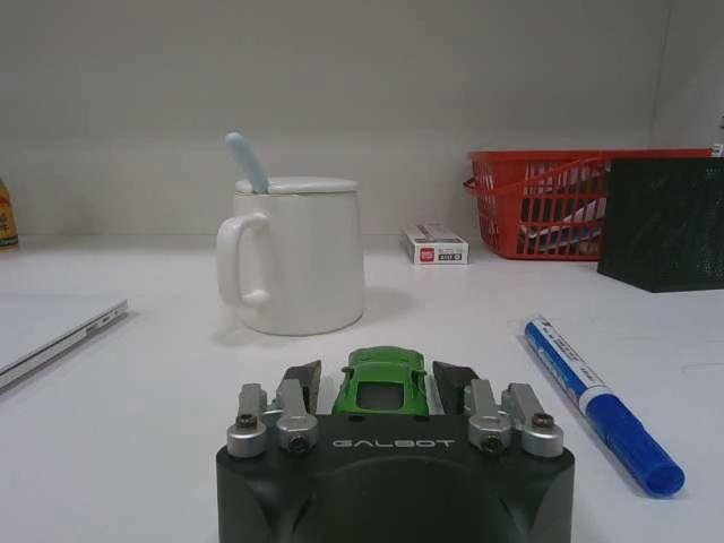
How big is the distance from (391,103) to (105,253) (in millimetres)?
419

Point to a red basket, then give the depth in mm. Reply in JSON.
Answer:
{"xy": [544, 201], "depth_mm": 453}

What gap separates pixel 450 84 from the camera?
23.28 inches

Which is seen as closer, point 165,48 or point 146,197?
point 165,48

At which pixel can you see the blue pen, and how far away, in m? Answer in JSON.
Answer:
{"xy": [601, 401], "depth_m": 0.178}

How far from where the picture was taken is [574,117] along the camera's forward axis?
0.59 m

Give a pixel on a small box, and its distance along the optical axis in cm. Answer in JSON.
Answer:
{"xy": [437, 244], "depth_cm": 46.3}

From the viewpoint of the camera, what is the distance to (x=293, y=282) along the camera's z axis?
274 mm

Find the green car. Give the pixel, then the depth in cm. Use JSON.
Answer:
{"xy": [382, 380], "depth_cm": 17.7}

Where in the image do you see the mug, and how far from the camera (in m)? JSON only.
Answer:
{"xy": [296, 253], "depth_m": 0.270}

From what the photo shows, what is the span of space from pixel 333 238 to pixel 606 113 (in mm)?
505

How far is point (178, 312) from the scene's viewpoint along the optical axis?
330 mm

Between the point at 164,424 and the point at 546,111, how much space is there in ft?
1.96

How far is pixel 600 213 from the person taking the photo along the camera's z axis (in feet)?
1.49

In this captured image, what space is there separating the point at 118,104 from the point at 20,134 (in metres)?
0.16

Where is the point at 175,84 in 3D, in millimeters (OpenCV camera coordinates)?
(-254, -266, 615)

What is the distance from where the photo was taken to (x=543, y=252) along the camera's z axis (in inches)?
18.87

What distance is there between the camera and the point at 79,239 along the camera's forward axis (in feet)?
2.12

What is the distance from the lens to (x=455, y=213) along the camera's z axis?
630 mm

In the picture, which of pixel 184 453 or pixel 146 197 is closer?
pixel 184 453

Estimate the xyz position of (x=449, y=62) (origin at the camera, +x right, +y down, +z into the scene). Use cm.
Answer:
(12.3, -28.0, 58.5)

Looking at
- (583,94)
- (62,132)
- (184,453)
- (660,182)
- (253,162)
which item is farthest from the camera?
(62,132)
